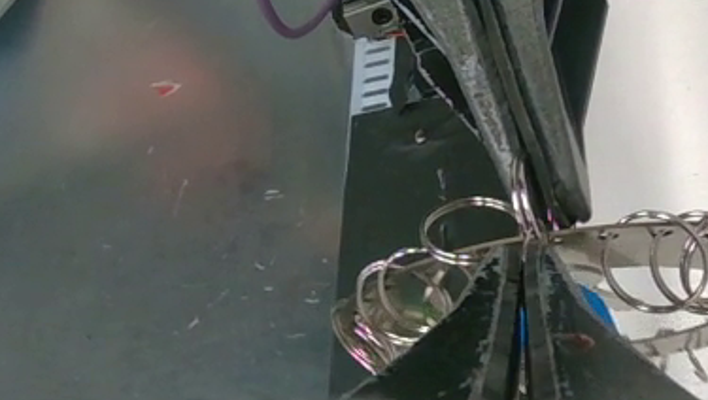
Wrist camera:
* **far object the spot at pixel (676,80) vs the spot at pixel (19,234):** The spot at pixel (19,234).
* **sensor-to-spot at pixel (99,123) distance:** 636 mm.
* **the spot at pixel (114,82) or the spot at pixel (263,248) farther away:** The spot at pixel (114,82).
